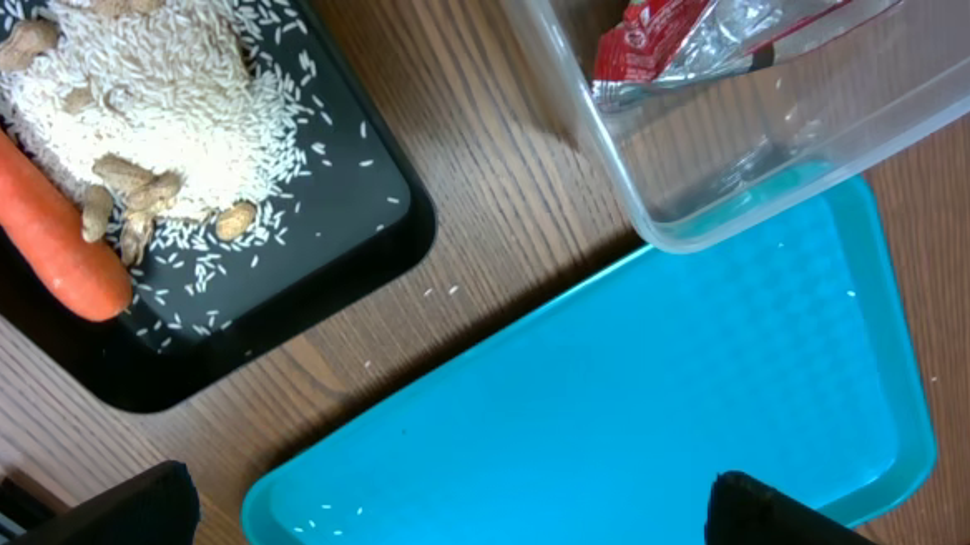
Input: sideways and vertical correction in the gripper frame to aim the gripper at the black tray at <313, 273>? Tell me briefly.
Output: Go 7.3 centimetres left and 3.9 centimetres down.
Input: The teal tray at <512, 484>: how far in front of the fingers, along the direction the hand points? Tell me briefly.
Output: About 20.2 centimetres along the axis.
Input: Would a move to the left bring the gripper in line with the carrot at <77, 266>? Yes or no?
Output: yes
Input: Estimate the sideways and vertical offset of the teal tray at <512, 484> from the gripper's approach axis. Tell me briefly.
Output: Go 4.0 centimetres right and 20.0 centimetres down.
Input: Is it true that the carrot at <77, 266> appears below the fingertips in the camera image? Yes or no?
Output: No.
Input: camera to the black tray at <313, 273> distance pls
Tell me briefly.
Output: It's roughly 28.2 centimetres from the lens.
